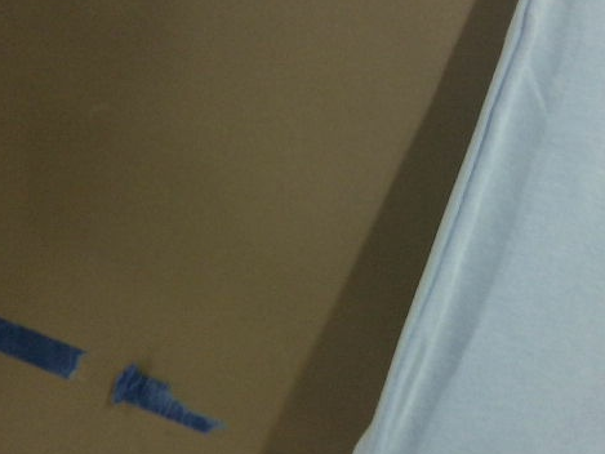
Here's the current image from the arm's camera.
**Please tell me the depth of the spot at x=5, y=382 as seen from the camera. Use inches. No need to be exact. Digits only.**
7

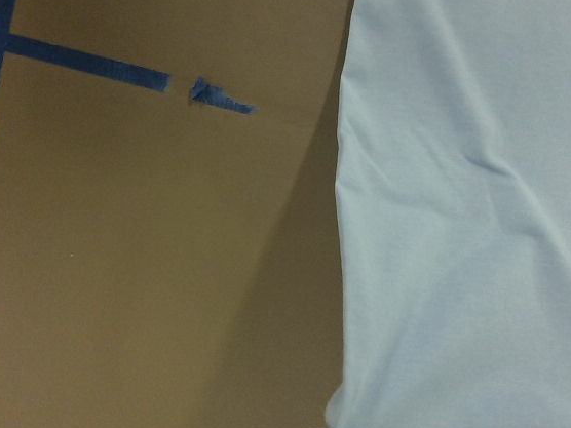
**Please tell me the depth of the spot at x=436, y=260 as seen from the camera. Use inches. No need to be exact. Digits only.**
10

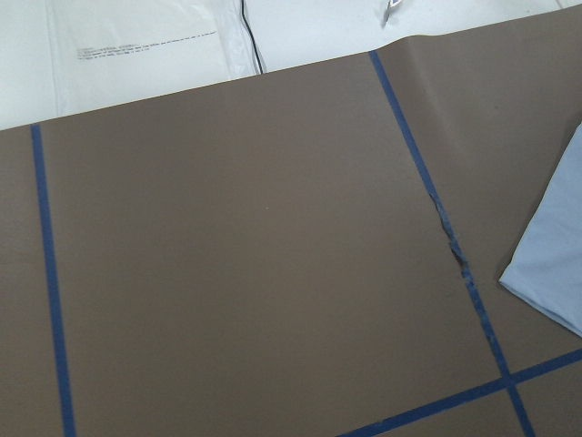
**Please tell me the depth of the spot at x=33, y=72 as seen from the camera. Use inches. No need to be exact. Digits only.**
23

